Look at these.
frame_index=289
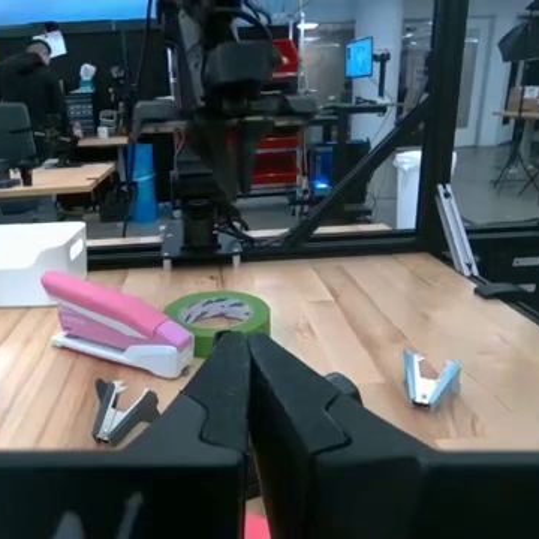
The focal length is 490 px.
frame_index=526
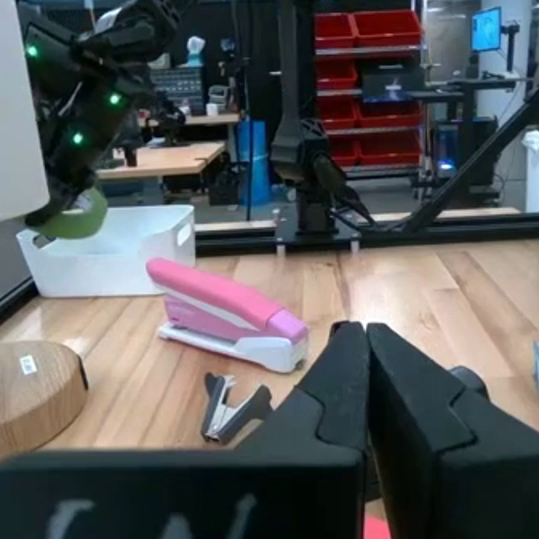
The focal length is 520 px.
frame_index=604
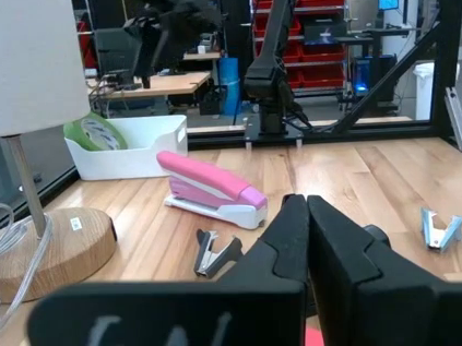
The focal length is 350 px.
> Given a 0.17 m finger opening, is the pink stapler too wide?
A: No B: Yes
A
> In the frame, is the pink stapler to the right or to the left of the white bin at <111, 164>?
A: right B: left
A
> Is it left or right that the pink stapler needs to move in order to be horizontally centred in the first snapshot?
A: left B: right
B
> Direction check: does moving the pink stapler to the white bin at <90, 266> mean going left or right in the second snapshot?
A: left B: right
A
